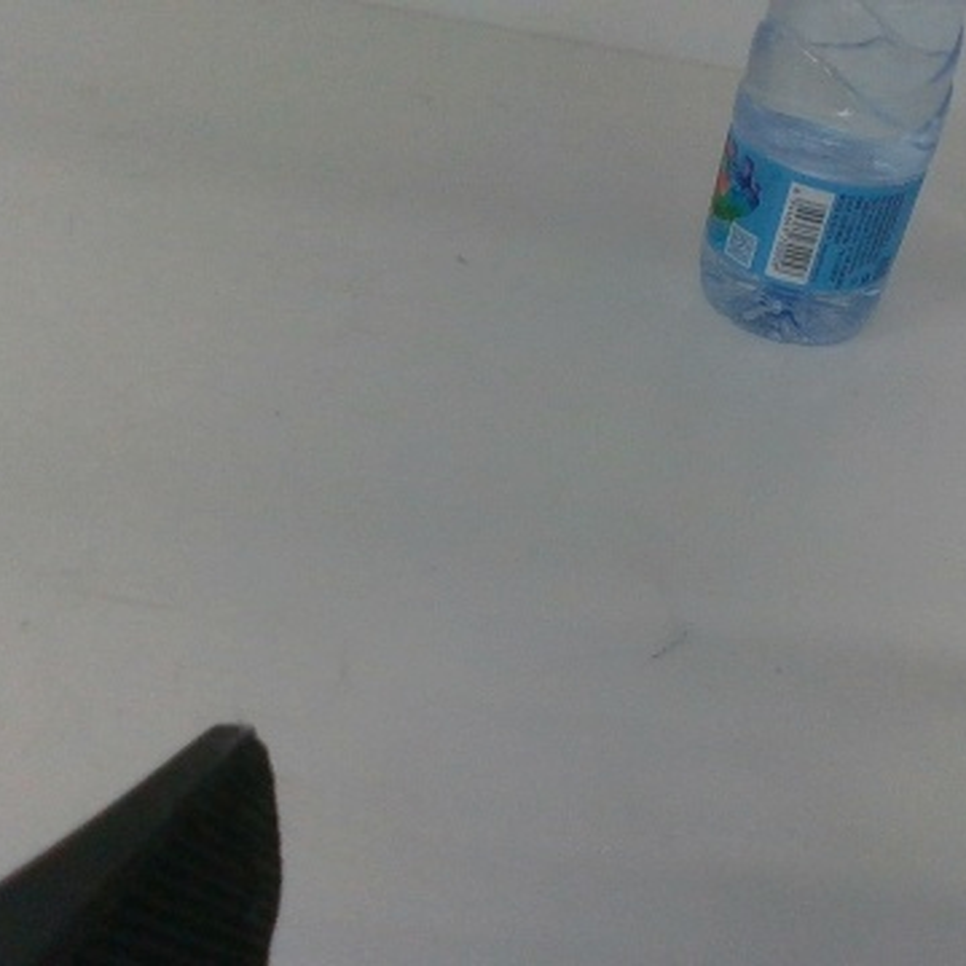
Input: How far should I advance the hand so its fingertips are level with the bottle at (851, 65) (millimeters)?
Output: In the pointing direction, the distance still to close between the jaws and the bottle is 296 mm.
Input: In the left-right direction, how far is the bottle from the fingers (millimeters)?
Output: The lateral offset of the bottle from the gripper fingertips is 77 mm to the right.
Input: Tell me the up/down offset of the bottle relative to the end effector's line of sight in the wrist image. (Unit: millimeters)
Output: Looking through the wrist camera, the vertical separation between the gripper's forward line and the bottle is 65 mm up.
